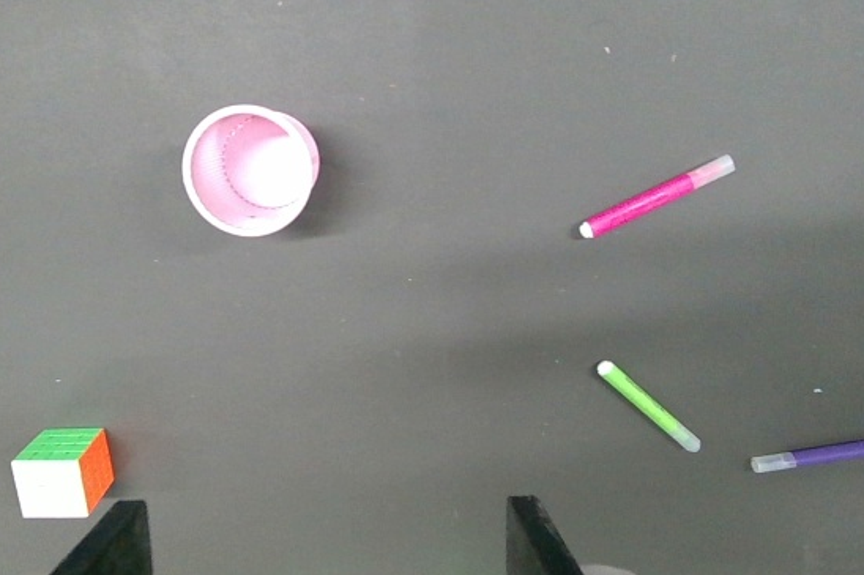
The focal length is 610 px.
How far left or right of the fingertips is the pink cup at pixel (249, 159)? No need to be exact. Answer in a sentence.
Measured left/right from the fingertips, the pink cup at pixel (249, 159) sits 9 cm left.

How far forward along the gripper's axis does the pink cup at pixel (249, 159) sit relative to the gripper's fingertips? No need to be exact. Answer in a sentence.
Depth-wise, along the approach, the pink cup at pixel (249, 159) lies in front of the fingers by 36 cm.

